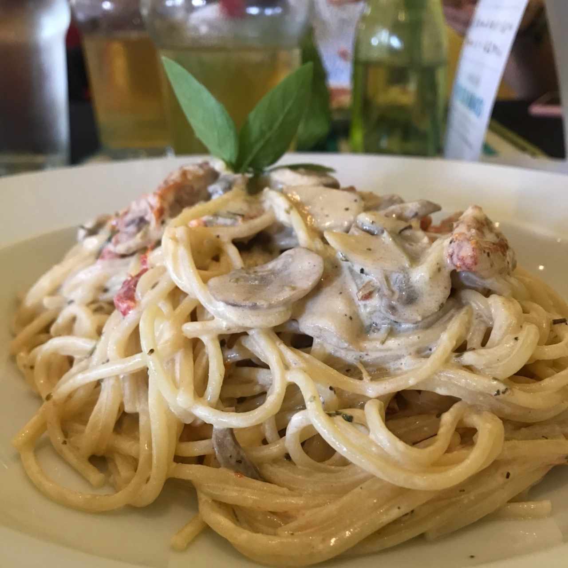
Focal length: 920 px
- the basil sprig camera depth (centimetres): 27.7
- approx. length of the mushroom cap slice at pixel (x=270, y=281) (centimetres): 2.9
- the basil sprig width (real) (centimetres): 4.9
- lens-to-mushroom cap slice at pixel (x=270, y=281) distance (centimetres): 24.0
